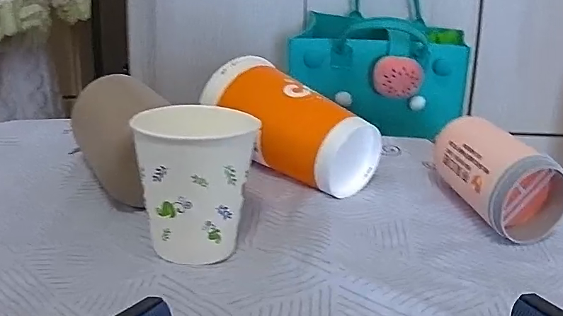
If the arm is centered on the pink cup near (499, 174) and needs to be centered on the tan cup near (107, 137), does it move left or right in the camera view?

left

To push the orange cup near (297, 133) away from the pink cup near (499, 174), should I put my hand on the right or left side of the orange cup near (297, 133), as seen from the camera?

right

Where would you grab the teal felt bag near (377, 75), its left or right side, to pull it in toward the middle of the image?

left

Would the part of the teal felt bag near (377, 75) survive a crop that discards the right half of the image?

no

